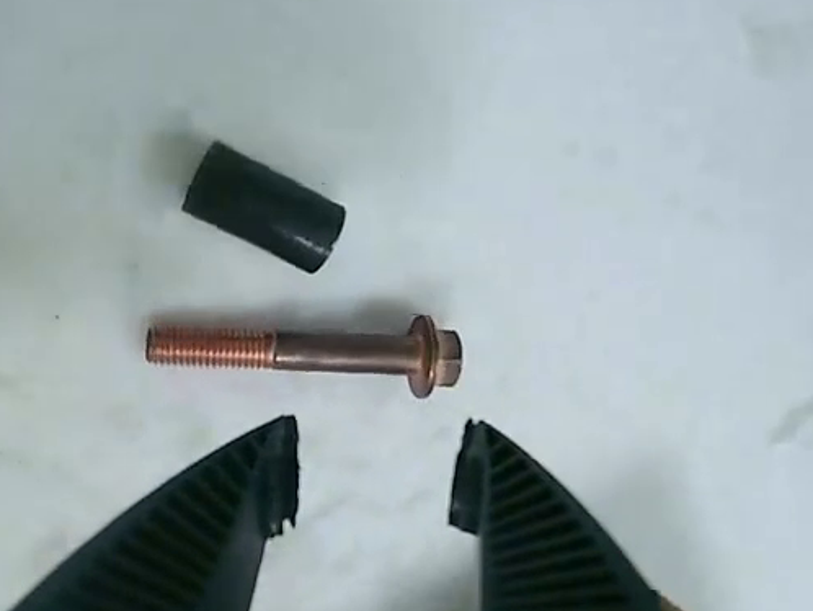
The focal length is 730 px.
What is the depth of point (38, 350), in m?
0.17
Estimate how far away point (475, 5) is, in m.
0.19
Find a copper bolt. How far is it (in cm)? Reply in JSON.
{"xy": [307, 348], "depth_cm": 17.4}
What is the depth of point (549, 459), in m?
0.21
